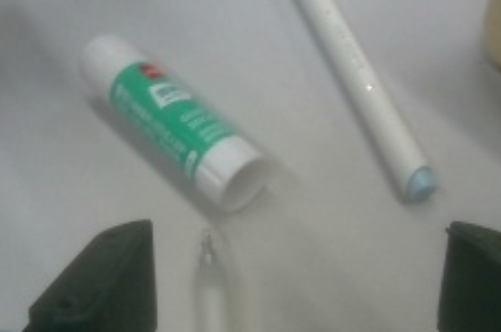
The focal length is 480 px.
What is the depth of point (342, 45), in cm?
20.5
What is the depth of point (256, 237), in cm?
18.0
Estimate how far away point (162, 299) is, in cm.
17.4
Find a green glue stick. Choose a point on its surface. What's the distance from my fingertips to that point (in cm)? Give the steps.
Where the fingertips would meet: at (292, 247), depth ~ 11.2 cm
Green glue stick: at (218, 158), depth ~ 16.9 cm
Ahead = object depth - fingertip depth = 16.9 - 11.2 = 5.7 cm
Right of the fingertips ~ -2.1 cm
Down from the fingertips ~ -2.8 cm
Total distance = sqrt(ahead**2 + right**2 + down**2) = sqrt(5.7**2 + (-2.1)**2 + (-2.8)**2) = 6.7 cm
